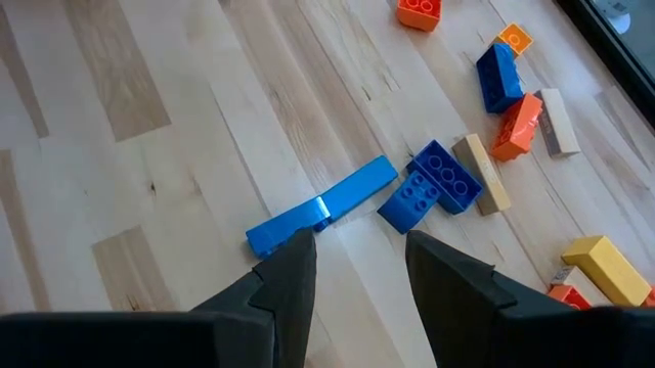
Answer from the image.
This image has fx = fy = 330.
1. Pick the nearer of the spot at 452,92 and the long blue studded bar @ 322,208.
long blue studded bar @ 322,208
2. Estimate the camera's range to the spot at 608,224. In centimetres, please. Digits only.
34.1
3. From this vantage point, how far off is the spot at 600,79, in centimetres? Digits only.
40.1
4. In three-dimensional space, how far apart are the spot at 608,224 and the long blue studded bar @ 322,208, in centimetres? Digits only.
30.2
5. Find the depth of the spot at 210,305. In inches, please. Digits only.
2.4
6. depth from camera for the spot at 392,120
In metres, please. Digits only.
0.333
